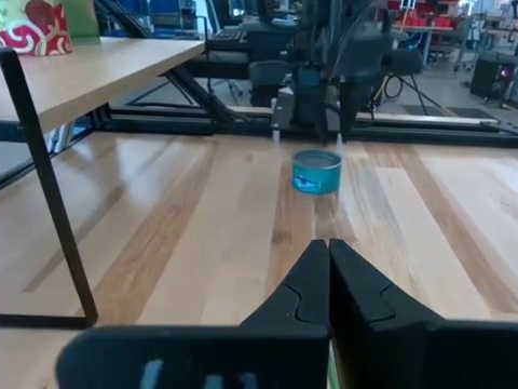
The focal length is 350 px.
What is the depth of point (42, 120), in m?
0.184
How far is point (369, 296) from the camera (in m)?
0.068
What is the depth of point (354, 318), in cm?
6.8
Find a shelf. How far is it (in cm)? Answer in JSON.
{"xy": [101, 67], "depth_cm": 30.6}
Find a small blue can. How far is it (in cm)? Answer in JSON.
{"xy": [316, 172], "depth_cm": 42.3}
